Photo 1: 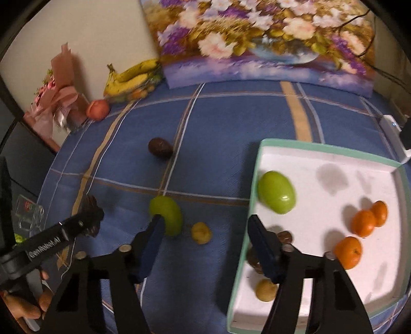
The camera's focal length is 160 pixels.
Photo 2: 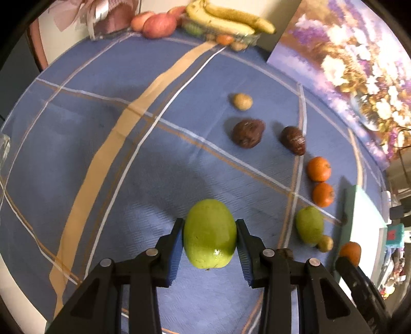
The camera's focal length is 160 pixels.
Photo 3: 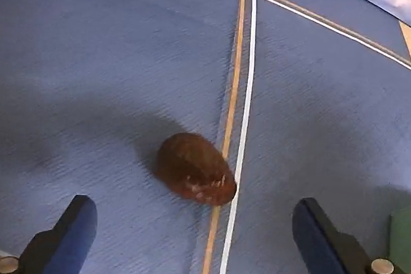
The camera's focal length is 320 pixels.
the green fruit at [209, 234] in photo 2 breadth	0.036 meters
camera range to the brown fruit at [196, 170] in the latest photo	0.148 meters
